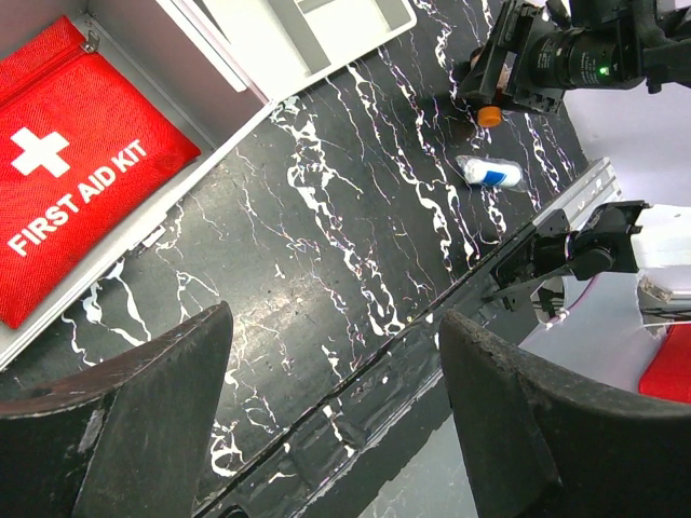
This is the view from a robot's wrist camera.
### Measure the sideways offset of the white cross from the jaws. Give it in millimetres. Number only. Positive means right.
-200

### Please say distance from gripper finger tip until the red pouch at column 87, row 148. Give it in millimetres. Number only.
252

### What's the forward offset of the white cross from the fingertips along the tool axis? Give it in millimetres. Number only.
156

